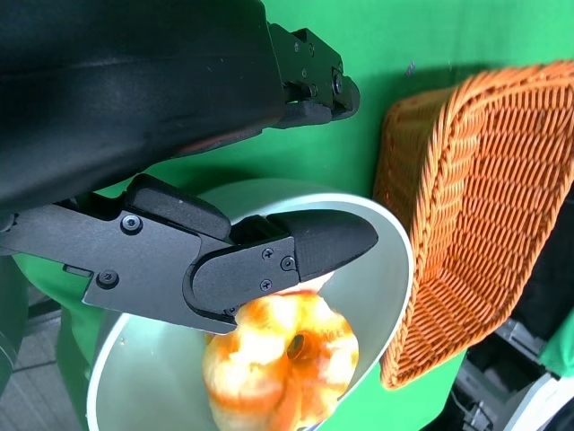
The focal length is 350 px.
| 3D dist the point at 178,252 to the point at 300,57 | 8.3 centimetres |
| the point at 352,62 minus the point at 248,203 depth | 8.4 centimetres |
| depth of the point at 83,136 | 6.5 centimetres |
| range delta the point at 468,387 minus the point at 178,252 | 113.1 centimetres |
